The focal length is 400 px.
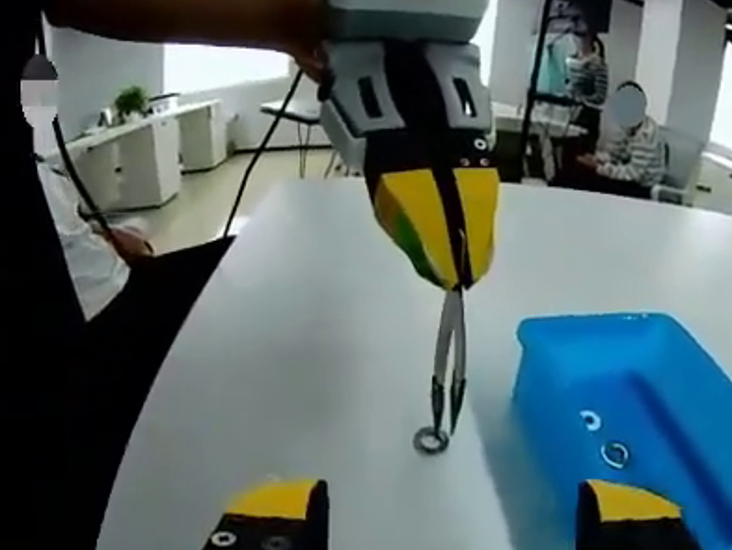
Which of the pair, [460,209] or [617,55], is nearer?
[460,209]

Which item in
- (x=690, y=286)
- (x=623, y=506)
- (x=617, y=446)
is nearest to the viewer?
(x=623, y=506)

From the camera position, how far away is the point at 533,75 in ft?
5.031

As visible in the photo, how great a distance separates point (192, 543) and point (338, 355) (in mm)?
158

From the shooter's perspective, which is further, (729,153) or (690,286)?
(729,153)

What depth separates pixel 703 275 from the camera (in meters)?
0.369

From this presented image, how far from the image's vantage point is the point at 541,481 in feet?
0.554

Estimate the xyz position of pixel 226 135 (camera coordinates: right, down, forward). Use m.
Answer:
(-1.623, -1.552, 4.048)

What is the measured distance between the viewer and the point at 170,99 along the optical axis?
364.2 cm

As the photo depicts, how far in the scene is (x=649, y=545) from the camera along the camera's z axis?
51mm

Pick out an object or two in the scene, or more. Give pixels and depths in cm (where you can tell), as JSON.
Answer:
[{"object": "washer", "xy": [431, 440], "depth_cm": 19.9}, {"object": "container", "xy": [660, 422], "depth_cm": 18.6}, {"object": "tweezers", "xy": [442, 357]}]

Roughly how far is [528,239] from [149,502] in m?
0.449

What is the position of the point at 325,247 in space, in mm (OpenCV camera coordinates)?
(-44, -30, 419)

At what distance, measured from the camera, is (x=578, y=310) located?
12.06 inches

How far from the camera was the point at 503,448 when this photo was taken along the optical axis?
191 mm

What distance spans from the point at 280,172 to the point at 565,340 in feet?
11.822

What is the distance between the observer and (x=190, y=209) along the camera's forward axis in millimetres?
2806

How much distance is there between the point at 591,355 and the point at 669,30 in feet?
14.476
